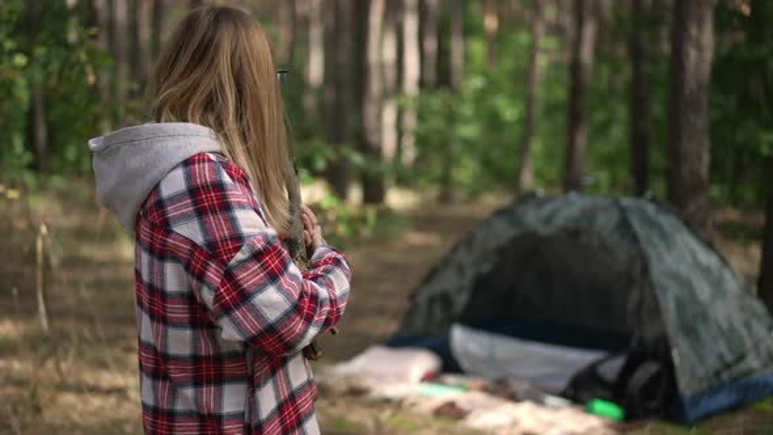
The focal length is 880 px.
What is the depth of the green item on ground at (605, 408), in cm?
511.7
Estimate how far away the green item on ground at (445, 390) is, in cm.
557.0
